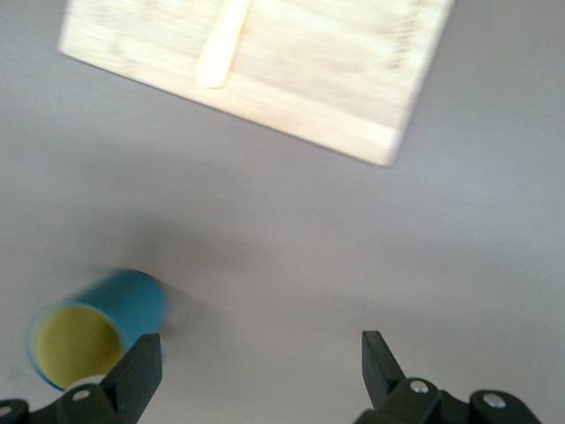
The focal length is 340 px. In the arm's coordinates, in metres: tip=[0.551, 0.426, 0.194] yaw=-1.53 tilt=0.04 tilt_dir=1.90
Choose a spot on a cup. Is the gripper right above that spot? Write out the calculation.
Cup: pixel (64, 337)
Where the gripper would land: (279, 247)
Error right in the picture ≈ -0.187 m
Error up in the picture ≈ -0.062 m
Picture right, in the arm's axes = (cos(yaw), sin(yaw)) = (cos(-1.53), sin(-1.53)) = (0.041, -0.999)
Picture up, in the arm's axes = (-sin(yaw), cos(yaw)) = (0.999, 0.041)
Move = error right * picture right + error up * picture up = -0.187 * (0.041, -0.999) + (-0.062) * (0.999, 0.041) = (-0.070, 0.184) m
New position = tip + move = (0.551, 0.426) + (-0.070, 0.184) = (0.481, 0.610) m
Length of the move = sqrt((-0.070)^2 + 0.184^2) = 0.197 m
Lined up (within 0.02 m)? 0.197 >= 0.02, so no
